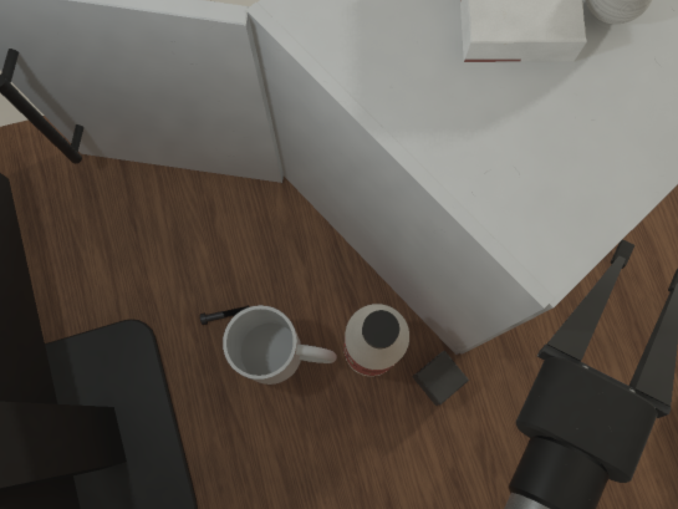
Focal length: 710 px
Who is nearer to the camera, point column 123, row 42 or the block near column 441, row 378?
1. the block near column 441, row 378 2. point column 123, row 42
Answer: 2
please estimate depth for the mug near column 268, row 346
1. 6373 mm 2. 734 mm 3. 3101 mm 4. 1508 mm
Answer: 2
Is the bottle near column 375, row 340 nearer than 300 mm to the camera or not?
1. Yes 2. No
Answer: 2
Is the separation between point column 416, row 291 and the camera under 900 mm?
1. No 2. Yes
Answer: 2
Quick one: depth of point column 453, row 97?
1. 864 mm 2. 453 mm
Answer: 2
What's the z-distance of point column 645, row 75 from the camera?
1. 980 mm 2. 2103 mm 3. 4514 mm 4. 457 mm
Answer: 4
Point column 381, row 288 or point column 561, row 88: which one is nearer the camera?
1. point column 381, row 288 2. point column 561, row 88
Answer: 2
